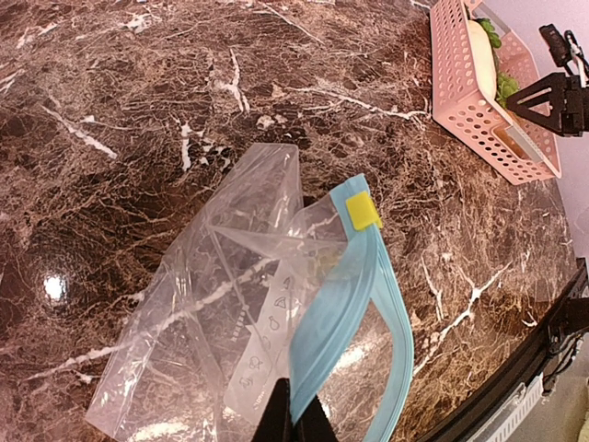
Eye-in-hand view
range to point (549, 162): 0.312 meters
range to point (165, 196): 0.213 meters
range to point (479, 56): 0.340 meters
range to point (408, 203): 0.294 meters
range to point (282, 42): 0.283 meters
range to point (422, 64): 0.365 meters
